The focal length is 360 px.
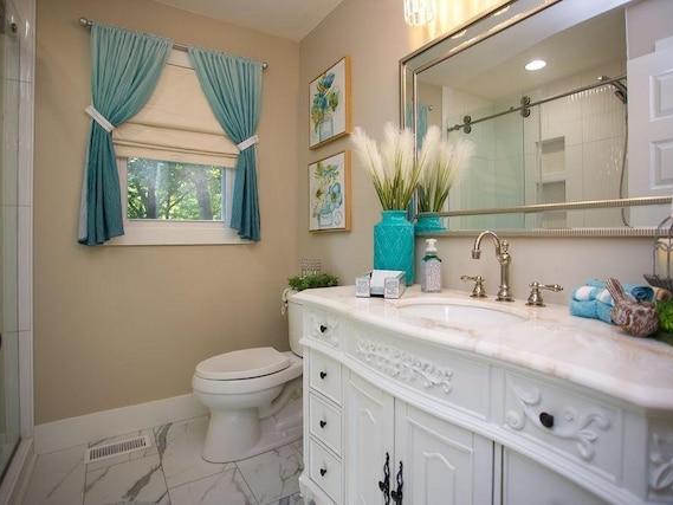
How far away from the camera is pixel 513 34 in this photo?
1164mm

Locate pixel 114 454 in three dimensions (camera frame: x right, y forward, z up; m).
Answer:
(-1.09, 1.78, -1.00)

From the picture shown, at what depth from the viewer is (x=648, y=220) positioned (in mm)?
852

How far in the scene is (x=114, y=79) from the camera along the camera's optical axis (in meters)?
1.90

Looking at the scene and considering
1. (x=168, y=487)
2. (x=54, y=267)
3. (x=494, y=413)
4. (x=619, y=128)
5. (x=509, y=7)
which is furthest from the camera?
(x=54, y=267)

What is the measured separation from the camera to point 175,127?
208 centimetres

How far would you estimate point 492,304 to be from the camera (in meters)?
1.07

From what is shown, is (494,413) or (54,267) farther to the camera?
(54,267)

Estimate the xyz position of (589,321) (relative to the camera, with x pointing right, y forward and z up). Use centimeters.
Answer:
(59, 81, -16)

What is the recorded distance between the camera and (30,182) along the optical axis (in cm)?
177

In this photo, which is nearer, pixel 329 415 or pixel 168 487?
pixel 329 415

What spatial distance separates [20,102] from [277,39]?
1.47m

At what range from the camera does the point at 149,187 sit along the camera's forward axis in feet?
6.85

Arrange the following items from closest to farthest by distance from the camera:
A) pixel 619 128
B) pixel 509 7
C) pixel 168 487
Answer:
pixel 619 128, pixel 509 7, pixel 168 487

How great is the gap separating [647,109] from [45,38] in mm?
2513

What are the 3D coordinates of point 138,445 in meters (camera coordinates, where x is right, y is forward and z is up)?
(-1.02, 1.86, -0.99)

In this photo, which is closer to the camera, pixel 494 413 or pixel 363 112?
pixel 494 413

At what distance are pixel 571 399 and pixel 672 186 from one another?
62 cm

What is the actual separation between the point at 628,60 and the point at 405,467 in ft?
3.88

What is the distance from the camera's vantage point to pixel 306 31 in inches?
91.2

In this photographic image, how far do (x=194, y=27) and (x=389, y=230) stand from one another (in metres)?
1.80

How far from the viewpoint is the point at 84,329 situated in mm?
1909

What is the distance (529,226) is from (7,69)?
7.34 ft
